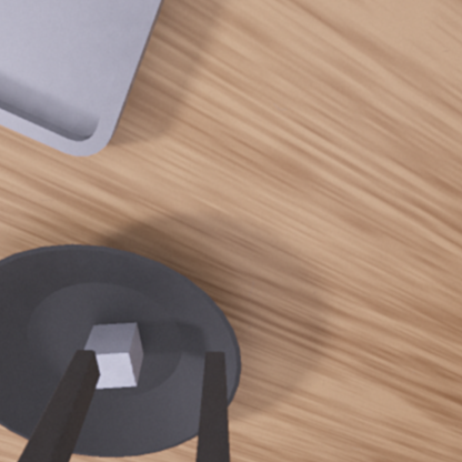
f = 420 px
The cube is at a depth of 9.4 inches.
The plate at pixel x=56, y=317 lies ahead of the gripper tips, along the gripper axis, by 4.6 inches.
Counting only the direction the gripper points, the spot at pixel x=167, y=139 is ahead of the jaw tips by 5.1 inches.
The spot at pixel x=390, y=321 sits 8.1 inches from the gripper's fingertips.
